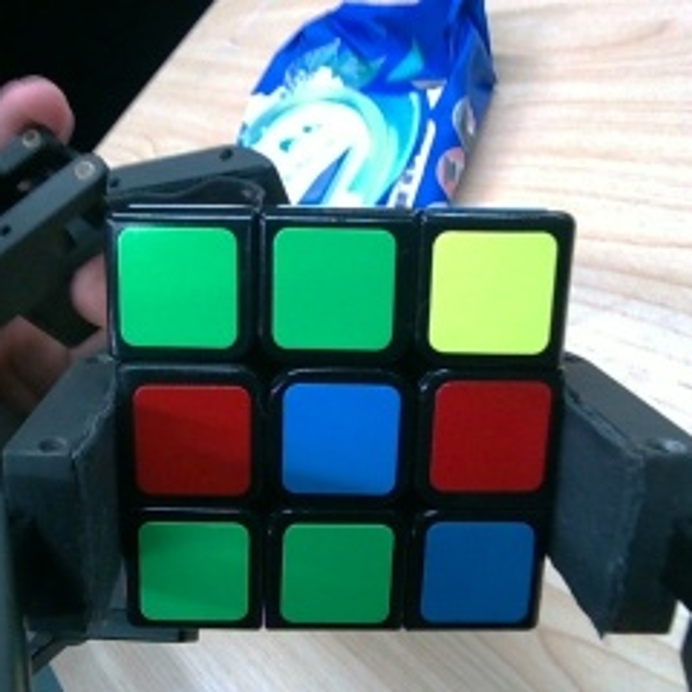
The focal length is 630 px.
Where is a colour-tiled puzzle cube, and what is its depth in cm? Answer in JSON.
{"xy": [338, 335], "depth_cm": 8.1}
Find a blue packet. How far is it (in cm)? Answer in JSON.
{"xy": [370, 102], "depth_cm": 28.8}
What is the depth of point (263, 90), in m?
0.328
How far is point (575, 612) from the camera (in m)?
0.165
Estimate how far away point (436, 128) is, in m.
0.244
